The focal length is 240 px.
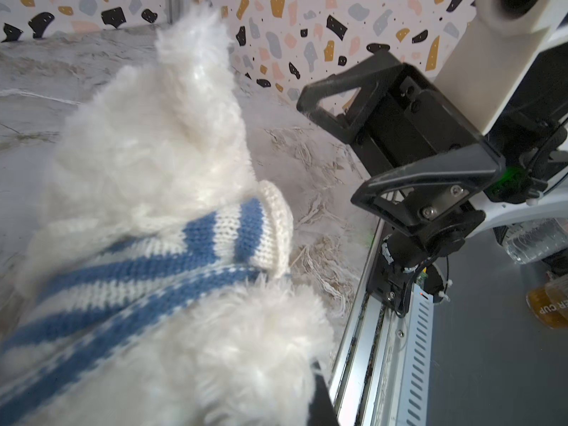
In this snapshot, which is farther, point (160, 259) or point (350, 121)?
point (350, 121)

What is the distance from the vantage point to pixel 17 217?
0.282m

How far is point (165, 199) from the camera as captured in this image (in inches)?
3.21

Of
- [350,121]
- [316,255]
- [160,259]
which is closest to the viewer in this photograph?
[160,259]

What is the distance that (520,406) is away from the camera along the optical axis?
332 mm

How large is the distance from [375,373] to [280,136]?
443mm

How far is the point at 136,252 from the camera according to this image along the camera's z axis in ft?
0.241

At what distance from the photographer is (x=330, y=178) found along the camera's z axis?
504 millimetres

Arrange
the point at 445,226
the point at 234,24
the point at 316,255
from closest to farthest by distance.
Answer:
the point at 445,226
the point at 316,255
the point at 234,24

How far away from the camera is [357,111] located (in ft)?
0.622

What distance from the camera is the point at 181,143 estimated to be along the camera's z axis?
3.38 inches

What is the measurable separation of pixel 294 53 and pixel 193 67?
657 millimetres

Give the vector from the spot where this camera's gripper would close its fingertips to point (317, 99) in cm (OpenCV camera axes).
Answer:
(1.9, -12.3, 6.5)

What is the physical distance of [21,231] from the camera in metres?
0.274

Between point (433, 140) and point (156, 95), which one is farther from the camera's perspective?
point (433, 140)

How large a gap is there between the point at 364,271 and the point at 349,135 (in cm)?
25.3

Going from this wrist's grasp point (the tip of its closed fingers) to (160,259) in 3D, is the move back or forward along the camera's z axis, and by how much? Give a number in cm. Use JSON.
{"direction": "back", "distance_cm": 1.9}

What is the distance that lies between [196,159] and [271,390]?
71mm

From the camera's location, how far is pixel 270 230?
8.6 centimetres

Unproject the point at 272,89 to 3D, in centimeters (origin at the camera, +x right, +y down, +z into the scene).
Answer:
(-3.2, -33.3, 71.0)

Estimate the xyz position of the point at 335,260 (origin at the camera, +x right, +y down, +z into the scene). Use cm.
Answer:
(8.5, 7.4, 38.4)

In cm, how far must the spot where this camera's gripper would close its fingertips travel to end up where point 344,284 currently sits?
29.0

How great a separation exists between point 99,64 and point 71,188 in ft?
1.805

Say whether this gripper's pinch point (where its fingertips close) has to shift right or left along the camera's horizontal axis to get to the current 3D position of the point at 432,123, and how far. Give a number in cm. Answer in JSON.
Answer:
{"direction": "right", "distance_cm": 9.7}

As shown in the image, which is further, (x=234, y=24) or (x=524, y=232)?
(x=234, y=24)

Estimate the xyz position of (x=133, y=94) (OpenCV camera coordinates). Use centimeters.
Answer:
(-5.2, -3.8, 8.8)

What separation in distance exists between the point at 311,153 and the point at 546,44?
425mm
